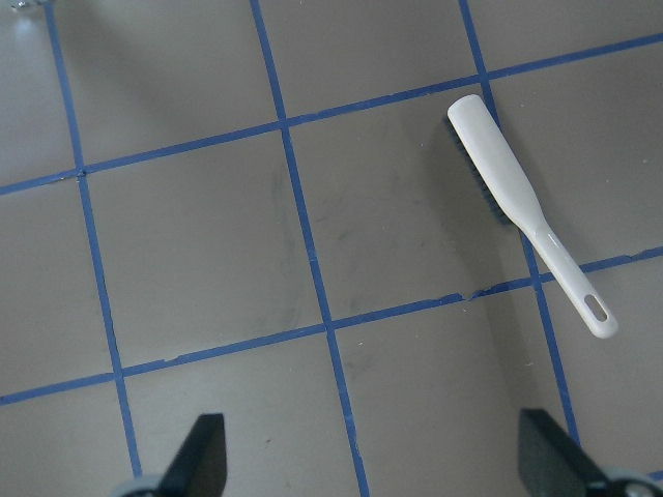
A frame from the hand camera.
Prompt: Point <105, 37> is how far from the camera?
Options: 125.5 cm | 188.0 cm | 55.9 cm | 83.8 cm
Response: 55.9 cm

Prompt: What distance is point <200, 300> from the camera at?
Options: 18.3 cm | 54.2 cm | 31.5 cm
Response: 54.2 cm

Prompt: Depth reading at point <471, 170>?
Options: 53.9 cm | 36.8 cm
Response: 53.9 cm

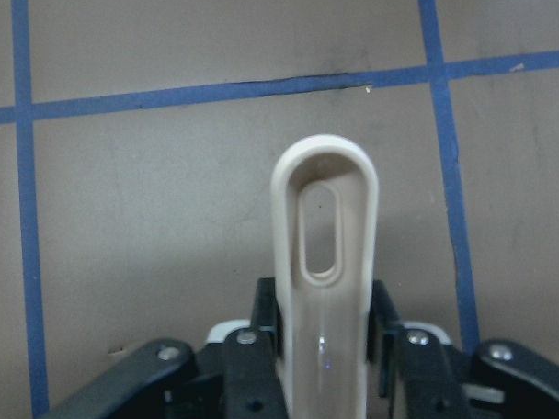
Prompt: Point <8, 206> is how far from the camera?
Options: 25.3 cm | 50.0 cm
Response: 25.3 cm

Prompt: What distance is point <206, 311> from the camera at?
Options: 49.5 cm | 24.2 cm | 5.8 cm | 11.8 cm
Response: 24.2 cm

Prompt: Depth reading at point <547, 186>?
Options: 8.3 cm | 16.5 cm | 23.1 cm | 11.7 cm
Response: 23.1 cm

